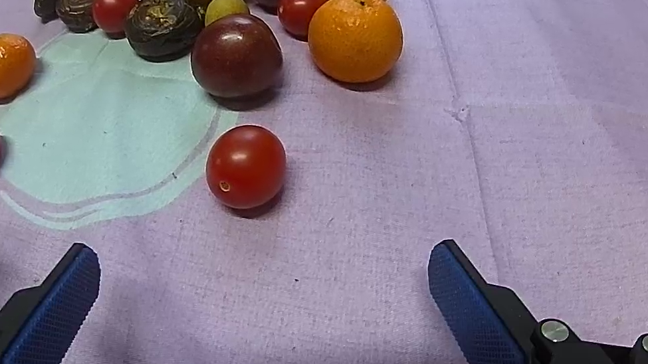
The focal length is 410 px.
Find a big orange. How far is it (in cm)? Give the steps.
Pixel: (354, 36)
Edge pixels: (308, 38), (402, 38)
Size in pixels = 402 - 308 = 94 px
True size ≈ 4.4 cm
Distance = focal length × true size / size in pixels = 410 × 4.4 / 94 = 19.2 cm
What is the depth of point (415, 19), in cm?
22.6
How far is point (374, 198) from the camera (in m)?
0.15
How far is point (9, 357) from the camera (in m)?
0.06
